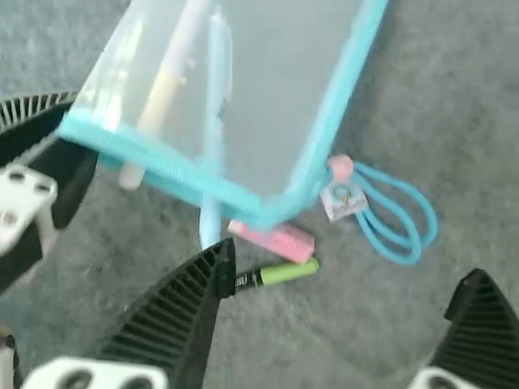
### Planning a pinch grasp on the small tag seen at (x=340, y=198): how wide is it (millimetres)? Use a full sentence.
A gripper closing on the small tag seen at (x=340, y=198) needs an opening of about 28mm.

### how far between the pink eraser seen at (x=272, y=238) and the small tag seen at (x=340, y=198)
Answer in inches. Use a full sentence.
Measured point to point, the pink eraser seen at (x=272, y=238) and the small tag seen at (x=340, y=198) are 2.2in apart.

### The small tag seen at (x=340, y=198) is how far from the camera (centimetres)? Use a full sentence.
The distance from the camera to the small tag seen at (x=340, y=198) is 25.5cm.

